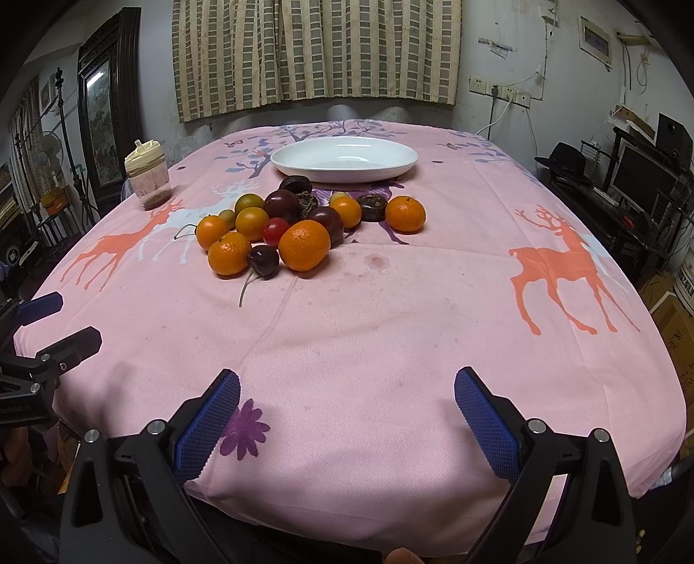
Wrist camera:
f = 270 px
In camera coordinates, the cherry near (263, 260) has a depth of 21.3cm.
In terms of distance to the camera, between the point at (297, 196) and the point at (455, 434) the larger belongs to the point at (297, 196).
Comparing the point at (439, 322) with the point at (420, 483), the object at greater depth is the point at (439, 322).
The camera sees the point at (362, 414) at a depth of 12.8cm.
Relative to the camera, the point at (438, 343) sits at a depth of 16.4cm.
